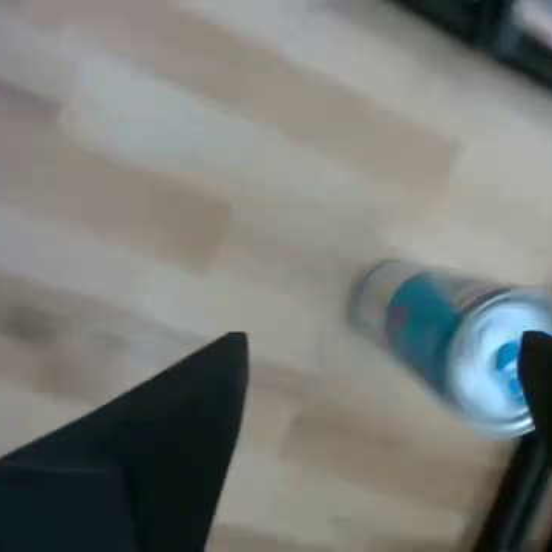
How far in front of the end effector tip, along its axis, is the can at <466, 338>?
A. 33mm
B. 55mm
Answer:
B
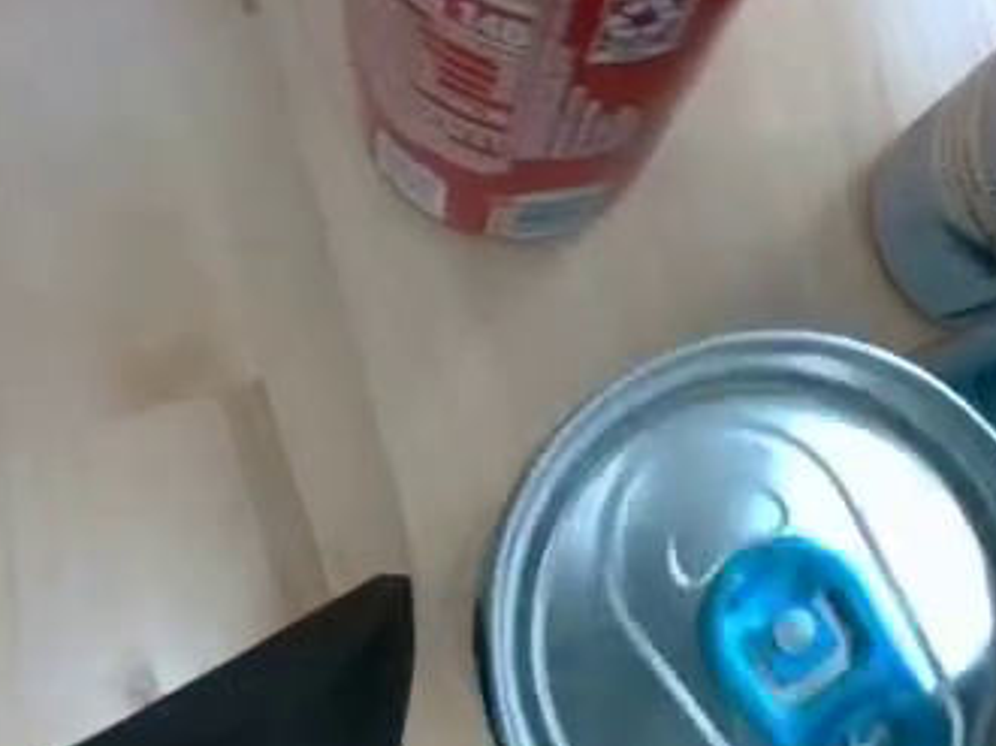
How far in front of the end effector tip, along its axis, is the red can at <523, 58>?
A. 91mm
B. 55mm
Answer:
B
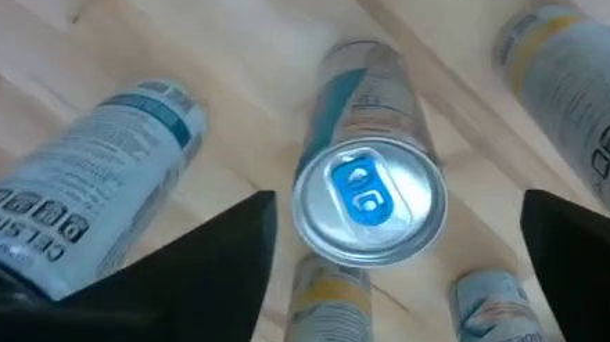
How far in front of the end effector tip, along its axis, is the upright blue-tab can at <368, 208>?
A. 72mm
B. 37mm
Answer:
B
